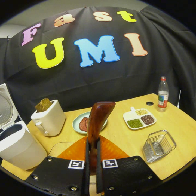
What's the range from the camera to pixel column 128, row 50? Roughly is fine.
63cm
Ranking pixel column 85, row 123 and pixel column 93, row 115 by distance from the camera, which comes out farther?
pixel column 85, row 123
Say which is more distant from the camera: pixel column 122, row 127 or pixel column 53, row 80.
pixel column 53, row 80
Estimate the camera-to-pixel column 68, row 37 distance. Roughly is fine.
58cm
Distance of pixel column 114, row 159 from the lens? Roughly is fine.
7cm
